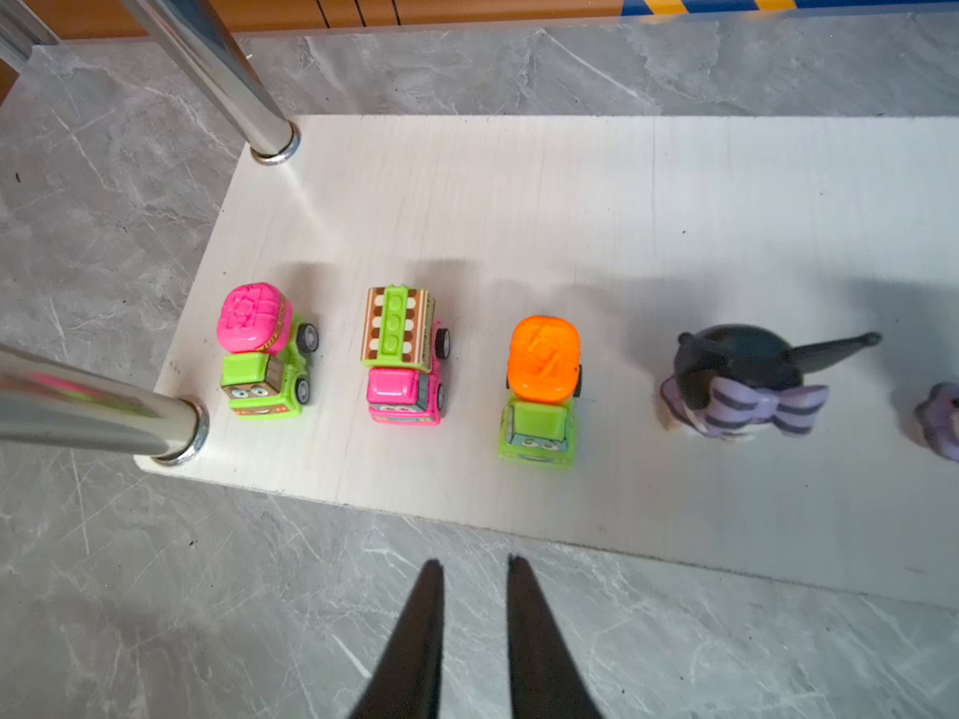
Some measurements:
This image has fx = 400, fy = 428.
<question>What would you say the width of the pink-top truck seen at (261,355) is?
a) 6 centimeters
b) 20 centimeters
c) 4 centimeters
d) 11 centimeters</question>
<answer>c</answer>
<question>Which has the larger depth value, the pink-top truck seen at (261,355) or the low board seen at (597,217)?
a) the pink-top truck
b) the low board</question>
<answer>b</answer>
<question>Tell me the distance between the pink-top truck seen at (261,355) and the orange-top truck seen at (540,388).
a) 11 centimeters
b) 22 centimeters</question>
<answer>a</answer>
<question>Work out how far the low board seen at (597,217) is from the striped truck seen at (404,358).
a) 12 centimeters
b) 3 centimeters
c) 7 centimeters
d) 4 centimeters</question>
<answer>a</answer>
